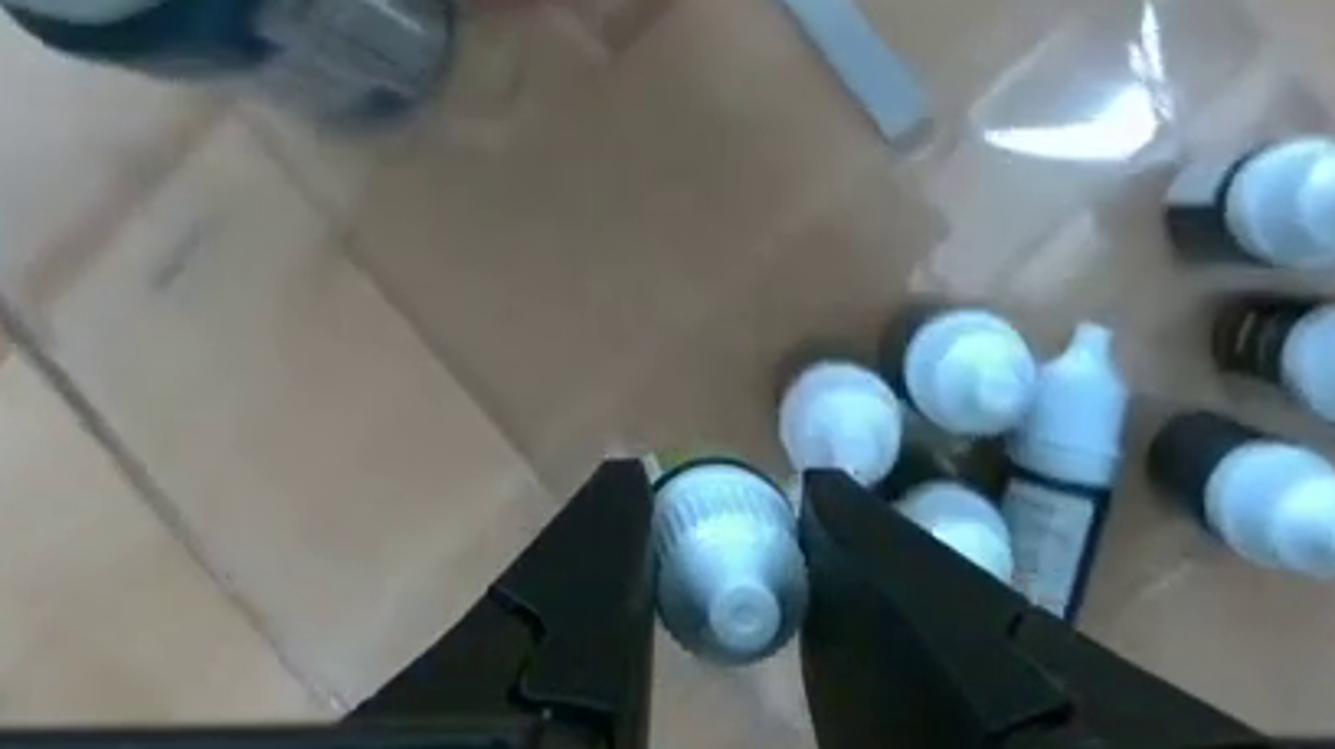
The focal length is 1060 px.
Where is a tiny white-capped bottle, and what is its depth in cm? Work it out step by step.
Position in the image: (1258, 488)
Edge pixels: (1239, 551), (1292, 446)
Size in the image = sqrt((1292 - 1239)^2 + (551 - 446)^2) = 118 px
Physical size ≈ 1.7 cm
Distance = focal length * physical size / size in the image = 1060 * 1.7 / 118 = 15.3 cm
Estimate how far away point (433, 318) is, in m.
0.198
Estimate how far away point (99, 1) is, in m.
0.105
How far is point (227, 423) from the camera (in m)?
0.203
